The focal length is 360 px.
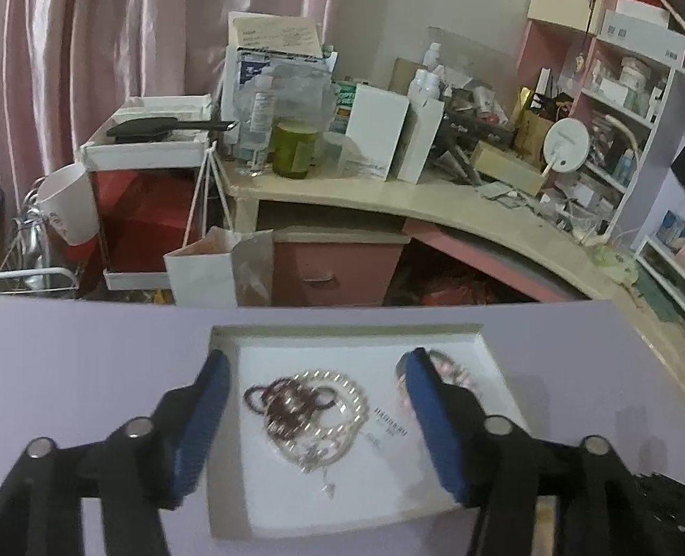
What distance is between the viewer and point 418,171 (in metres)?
0.772

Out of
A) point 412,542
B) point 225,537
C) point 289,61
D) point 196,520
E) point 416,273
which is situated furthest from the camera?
point 416,273

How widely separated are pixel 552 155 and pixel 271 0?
2.883 feet

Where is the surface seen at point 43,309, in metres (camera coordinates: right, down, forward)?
(-0.315, 0.037, 0.285)

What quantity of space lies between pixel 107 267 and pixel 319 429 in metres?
0.525

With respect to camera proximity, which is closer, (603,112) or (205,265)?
(205,265)

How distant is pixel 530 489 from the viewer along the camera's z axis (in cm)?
5.7

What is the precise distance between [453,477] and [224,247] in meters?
0.580

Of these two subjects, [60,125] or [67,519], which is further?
[60,125]

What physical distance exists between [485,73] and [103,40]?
1.083 m

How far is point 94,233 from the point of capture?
18.82 inches

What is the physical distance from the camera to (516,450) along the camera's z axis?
0.069 m

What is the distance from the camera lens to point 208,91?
30.52 inches

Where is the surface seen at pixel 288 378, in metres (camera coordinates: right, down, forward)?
(-0.046, 0.088, 0.303)

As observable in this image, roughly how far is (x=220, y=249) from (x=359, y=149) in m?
0.345

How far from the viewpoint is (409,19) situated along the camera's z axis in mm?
819

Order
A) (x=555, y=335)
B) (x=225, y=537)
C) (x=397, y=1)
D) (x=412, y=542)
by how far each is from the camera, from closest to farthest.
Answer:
(x=225, y=537) → (x=412, y=542) → (x=555, y=335) → (x=397, y=1)

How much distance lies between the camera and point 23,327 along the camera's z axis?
0.259 metres

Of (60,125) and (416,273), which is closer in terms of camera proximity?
(60,125)

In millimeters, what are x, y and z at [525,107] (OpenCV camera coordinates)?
(623, -564, 999)

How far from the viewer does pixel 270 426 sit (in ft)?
0.881

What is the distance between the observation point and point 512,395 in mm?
340

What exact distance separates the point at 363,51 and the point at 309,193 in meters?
0.541
